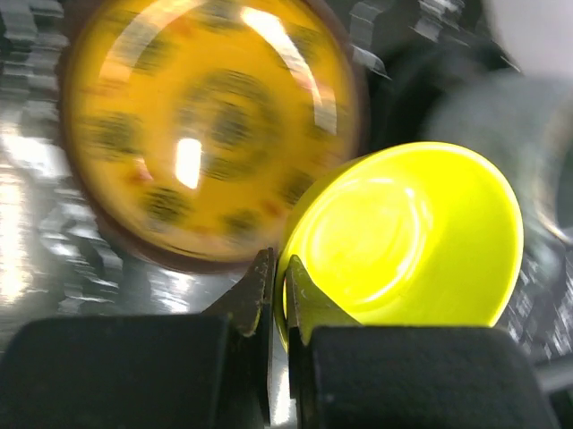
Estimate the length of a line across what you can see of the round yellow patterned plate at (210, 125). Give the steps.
True size ≈ 14.2 cm
Edge pixels: (65, 133), (352, 133)
Apparent size = 352 − 65 = 287 px
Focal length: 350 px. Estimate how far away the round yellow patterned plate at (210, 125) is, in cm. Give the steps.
Distance from the camera = focal length × true size ÷ apparent size = 350 × 14.2 ÷ 287 = 17.3 cm
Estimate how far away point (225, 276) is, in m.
0.20
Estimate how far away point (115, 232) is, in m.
0.16
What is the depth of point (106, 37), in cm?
14.3
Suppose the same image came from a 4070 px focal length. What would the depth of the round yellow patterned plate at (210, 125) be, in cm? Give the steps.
Distance from the camera = focal length × true size ÷ apparent size = 4070 × 14.2 ÷ 287 = 201.4 cm
